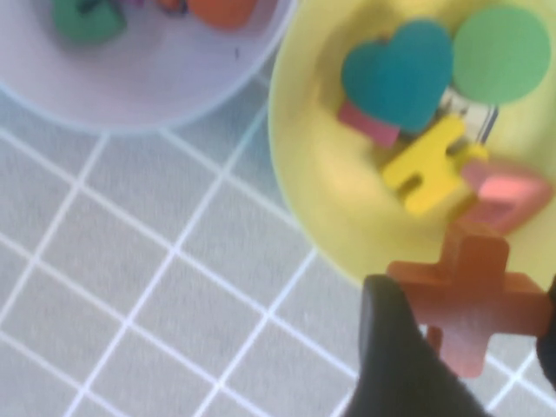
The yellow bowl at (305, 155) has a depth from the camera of 20 centimeters.
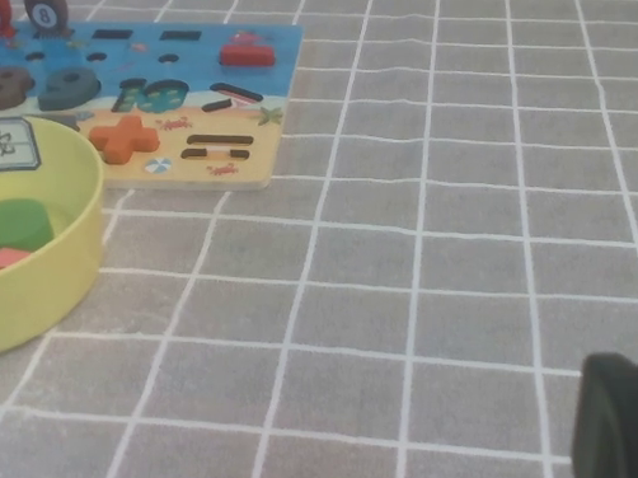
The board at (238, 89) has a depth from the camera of 45 centimeters.
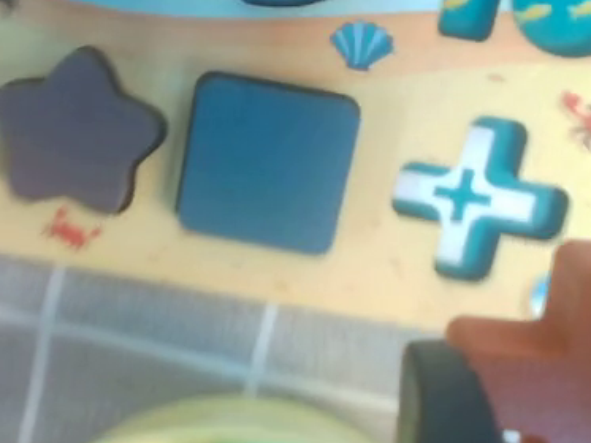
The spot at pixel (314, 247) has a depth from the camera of 20 centimeters.
